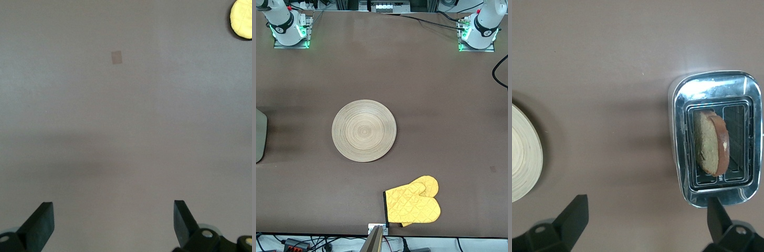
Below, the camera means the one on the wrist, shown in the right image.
end effector approach distance the bread at [710, 142] = 17 centimetres
fingertip aim correction toward the bread at [710, 142] = 9 centimetres to the right; 2 centimetres up
